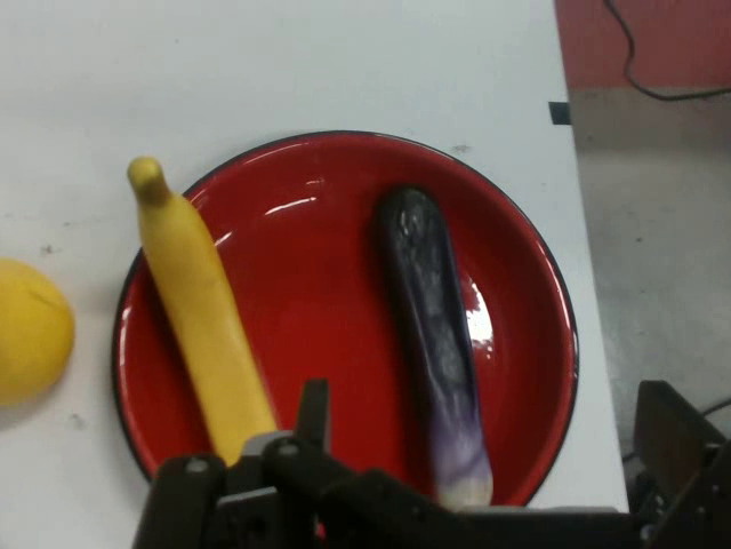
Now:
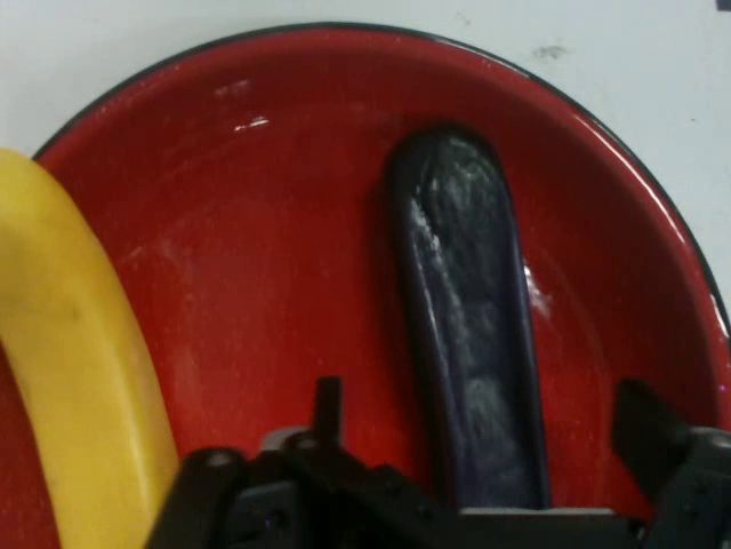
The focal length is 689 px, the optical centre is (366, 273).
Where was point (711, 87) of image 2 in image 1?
[554, 166]
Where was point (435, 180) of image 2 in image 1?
[404, 211]
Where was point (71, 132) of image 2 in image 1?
[197, 188]
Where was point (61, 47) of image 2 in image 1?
[169, 146]
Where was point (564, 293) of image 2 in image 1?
[480, 281]
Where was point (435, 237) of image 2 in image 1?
[405, 241]
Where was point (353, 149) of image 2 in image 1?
[352, 201]
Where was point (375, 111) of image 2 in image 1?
[365, 179]
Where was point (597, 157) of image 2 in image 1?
[492, 200]
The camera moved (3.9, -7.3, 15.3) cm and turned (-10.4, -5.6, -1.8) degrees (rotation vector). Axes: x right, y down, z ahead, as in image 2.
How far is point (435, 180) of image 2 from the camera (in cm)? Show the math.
In image 1: (404, 211)
Lens distortion: small
Corrected for the turn = (404, 211) rotated by (10.4, 5.6, 1.8) degrees = (479, 82)
Disparity in y = 82 - 180 = -98 px
Pixels from centre = 82 - 273 = -191 px
Depth = (focal length * move down - pixels from centre * move ahead) / disparity = (689 * (-7.3) - (-191) * 15.3) / (-98) = (-5029.7 - (-2922.3)) / (-98) = -2107.4 / (-98) = 21.5 cm
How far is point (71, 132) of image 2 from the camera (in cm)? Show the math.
In image 1: (197, 188)
Lens distortion: small
Corrected for the turn = (197, 188) rotated by (10.4, 5.6, 1.8) degrees = (267, 55)
Disparity in x = 267 - 71 = 196 px
Pixels from centre = 267 - 366 = -99 px
Depth = (focal length * move right - pixels from centre * move ahead) / disparity = (689 * 3.9 - (-99) * 15.3) / 196 = (2687.1 - (-1514.7)) / 196 = 4201.8 / 196 = 21.4 cm
